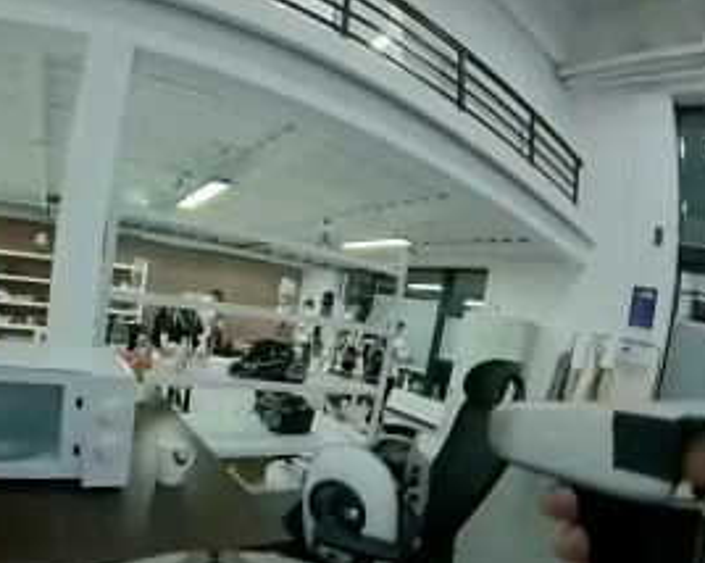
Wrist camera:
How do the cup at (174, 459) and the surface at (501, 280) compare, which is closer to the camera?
cup at (174, 459)
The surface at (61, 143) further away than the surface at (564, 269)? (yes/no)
no
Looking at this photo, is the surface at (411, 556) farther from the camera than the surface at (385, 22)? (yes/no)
no
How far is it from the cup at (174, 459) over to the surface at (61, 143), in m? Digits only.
3.77
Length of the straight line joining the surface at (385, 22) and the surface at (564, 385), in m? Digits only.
4.09
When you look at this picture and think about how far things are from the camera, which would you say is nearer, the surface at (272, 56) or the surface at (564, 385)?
surface at (272, 56)
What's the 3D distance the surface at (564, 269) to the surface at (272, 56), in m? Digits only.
4.44
